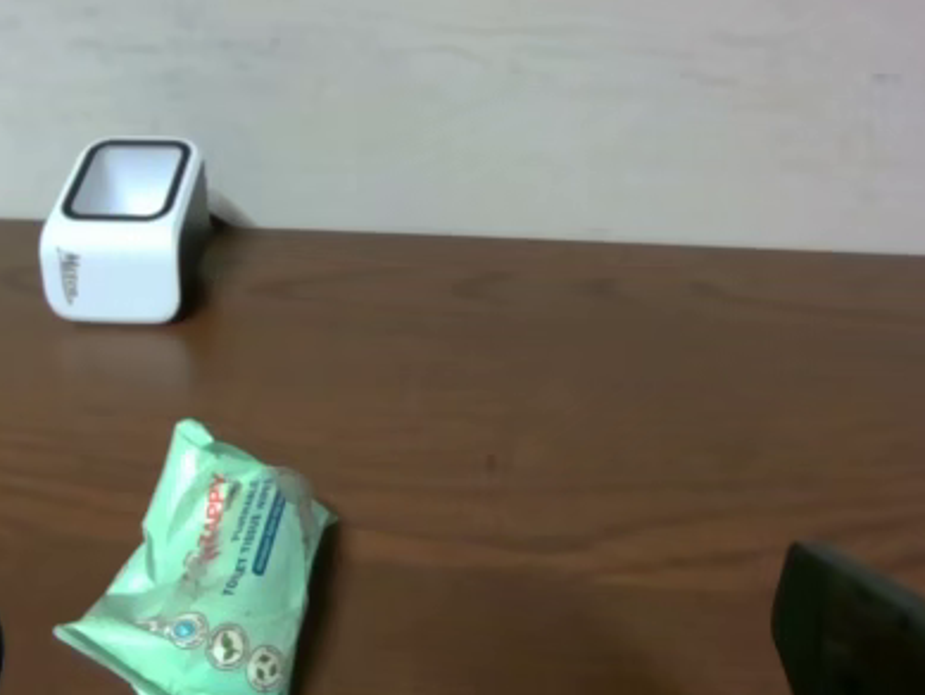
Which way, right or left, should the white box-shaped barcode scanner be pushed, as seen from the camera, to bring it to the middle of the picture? right
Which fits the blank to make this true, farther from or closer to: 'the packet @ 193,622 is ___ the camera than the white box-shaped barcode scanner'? closer to
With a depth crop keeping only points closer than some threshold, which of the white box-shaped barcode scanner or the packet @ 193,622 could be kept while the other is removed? the packet
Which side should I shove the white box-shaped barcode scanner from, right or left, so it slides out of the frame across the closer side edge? right
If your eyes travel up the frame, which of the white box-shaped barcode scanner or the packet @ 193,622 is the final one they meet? the white box-shaped barcode scanner
